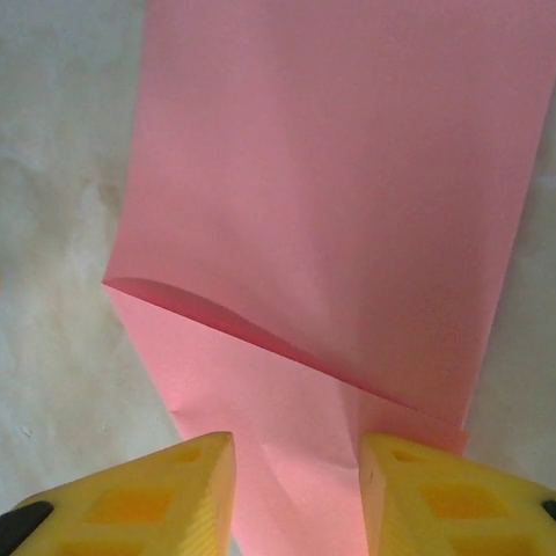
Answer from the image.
1. Move the jaws to point at the pink-red paper seen at (333, 159): how far each way? Use centimeters. Positive means right and down.
0.7, -5.4
2. Moving forward 4 cm along where it's aimed, does the hand stay short of the pink-red paper seen at (333, 159)? Write 1 for yes and 0 for no.
0
